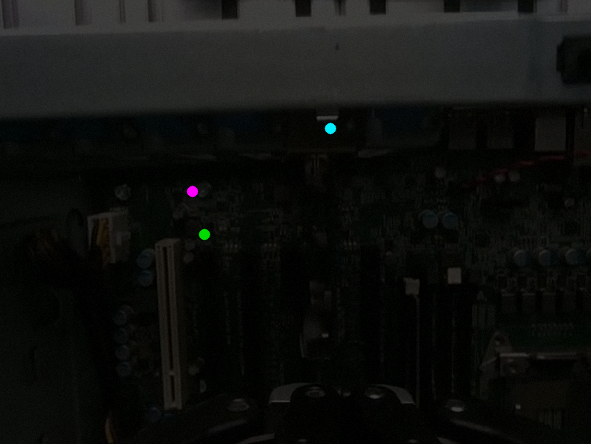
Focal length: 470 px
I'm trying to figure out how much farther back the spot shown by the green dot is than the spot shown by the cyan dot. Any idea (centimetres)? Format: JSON {"estimate_cm": 11.5}
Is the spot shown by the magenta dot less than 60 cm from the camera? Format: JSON {"estimate": true}
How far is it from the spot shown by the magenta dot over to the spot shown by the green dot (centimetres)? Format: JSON {"estimate_cm": 2.3}
